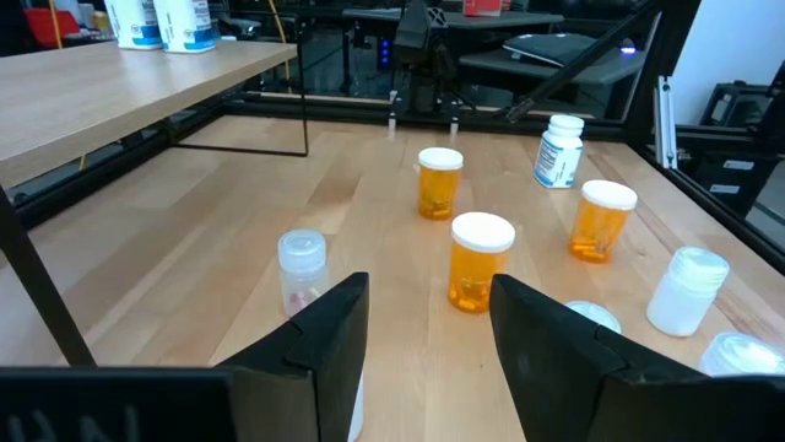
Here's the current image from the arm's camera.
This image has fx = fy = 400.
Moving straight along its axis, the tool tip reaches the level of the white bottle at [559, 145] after 15.5 in.
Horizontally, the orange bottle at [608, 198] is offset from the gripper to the right.
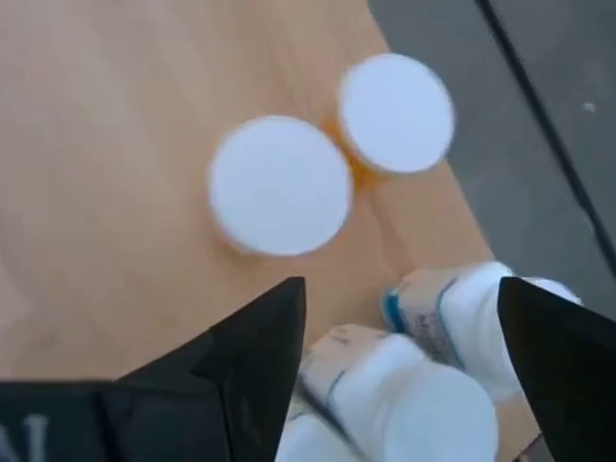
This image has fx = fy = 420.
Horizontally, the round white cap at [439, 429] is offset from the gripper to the right.
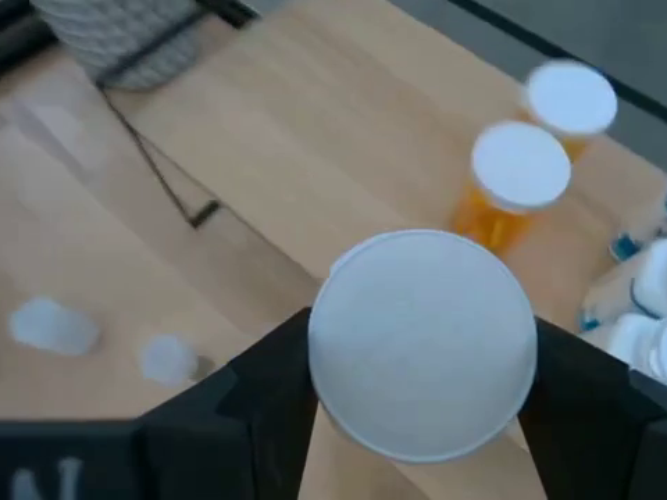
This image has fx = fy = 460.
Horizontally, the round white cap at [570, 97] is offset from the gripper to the right.
